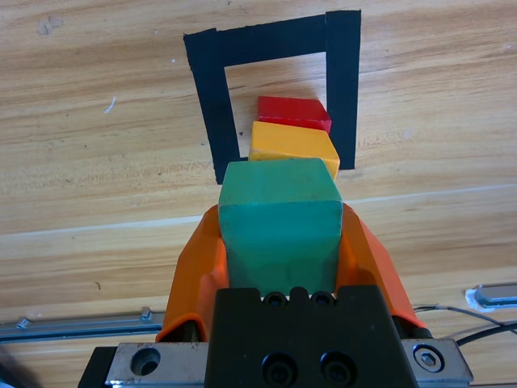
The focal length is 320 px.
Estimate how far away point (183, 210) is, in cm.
25.5
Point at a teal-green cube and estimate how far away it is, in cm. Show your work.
Location: (280, 206)
Edges: (220, 229), (340, 224)
Size in the image = √((340 - 220)² + (229 - 224)²) = 120 px
Real size ≈ 4.2 cm
Depth = focal length × real size / size in the image = 320 × 4.2 / 120 = 11.2 cm
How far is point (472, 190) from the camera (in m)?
0.241
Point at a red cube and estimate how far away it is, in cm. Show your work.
Location: (299, 112)
Edges: (258, 105), (329, 117)
Size in the image = √((329 - 258)² + (117 - 105)²) = 72 px
Real size ≈ 4.2 cm
Depth = focal length × real size / size in the image = 320 × 4.2 / 72 = 18.7 cm
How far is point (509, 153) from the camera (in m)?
0.224
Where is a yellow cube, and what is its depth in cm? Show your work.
Location: (273, 141)
Edges: (252, 137), (339, 157)
Size in the image = √((339 - 252)² + (157 - 137)²) = 89 px
Real size ≈ 4.2 cm
Depth = focal length × real size / size in the image = 320 × 4.2 / 89 = 15.1 cm
